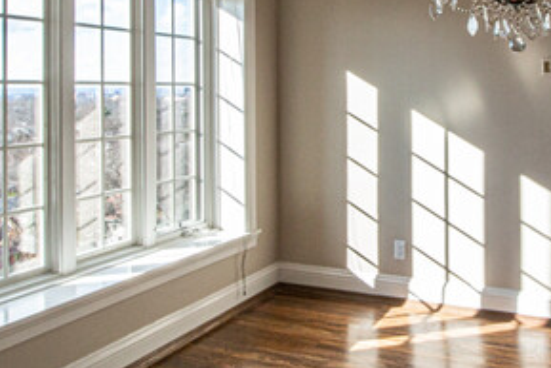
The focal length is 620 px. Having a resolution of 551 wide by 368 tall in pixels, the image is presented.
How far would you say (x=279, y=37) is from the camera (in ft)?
14.8

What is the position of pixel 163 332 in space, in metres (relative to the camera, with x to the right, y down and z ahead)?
(-0.58, 0.81, 3.71)

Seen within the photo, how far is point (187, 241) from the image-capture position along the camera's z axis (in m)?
4.10

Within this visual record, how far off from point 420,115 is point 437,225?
75 cm

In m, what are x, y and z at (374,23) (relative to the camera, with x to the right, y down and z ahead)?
(0.67, -1.09, 4.11)

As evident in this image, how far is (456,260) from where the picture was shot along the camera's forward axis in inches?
158

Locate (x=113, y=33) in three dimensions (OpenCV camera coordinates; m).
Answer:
(-0.85, -0.82, 3.55)

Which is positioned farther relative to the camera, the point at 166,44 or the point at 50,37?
the point at 166,44

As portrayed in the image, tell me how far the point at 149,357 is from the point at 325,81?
6.76ft

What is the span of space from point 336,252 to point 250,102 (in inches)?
47.9

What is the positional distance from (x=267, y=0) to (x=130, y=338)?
7.67ft

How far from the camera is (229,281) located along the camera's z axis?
13.9ft

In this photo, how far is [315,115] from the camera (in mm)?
4444

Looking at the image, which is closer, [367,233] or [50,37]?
[50,37]

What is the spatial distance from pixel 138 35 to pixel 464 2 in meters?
1.99

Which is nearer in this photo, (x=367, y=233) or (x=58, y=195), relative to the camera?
(x=58, y=195)

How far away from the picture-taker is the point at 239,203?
434cm

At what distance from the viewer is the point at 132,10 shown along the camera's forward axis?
3645 millimetres

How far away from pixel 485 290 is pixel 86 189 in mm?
2430

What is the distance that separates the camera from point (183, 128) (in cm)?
412

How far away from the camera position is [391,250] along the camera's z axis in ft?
13.9
